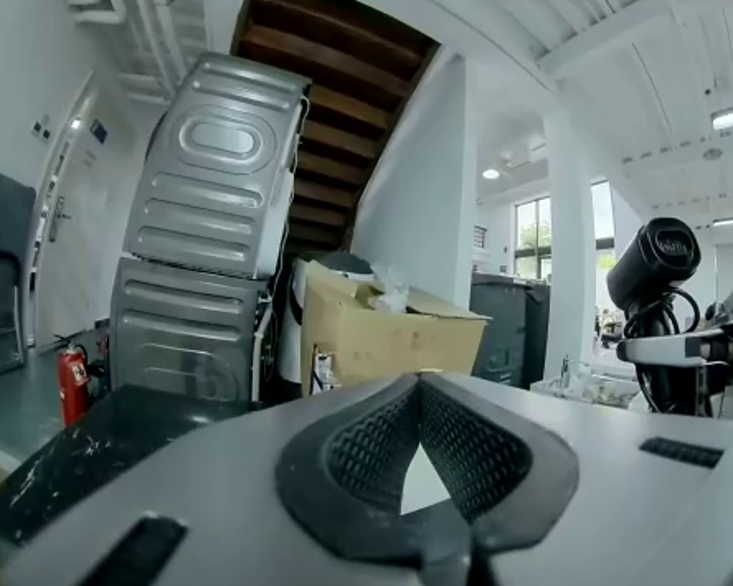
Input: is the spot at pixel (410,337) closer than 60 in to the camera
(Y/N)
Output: Y
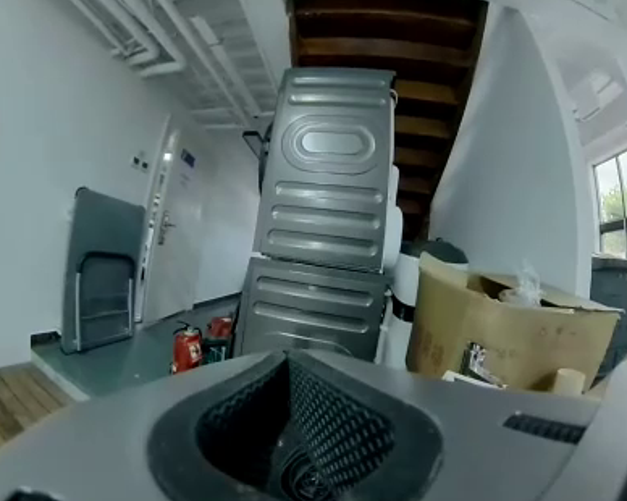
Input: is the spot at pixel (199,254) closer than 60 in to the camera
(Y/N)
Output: N
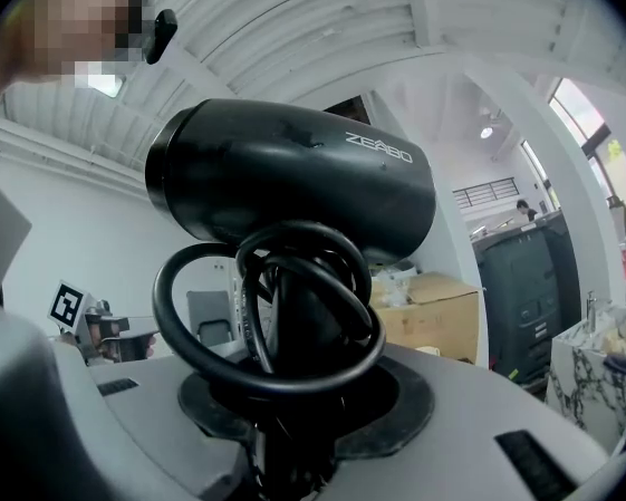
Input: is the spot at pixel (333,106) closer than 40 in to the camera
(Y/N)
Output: N
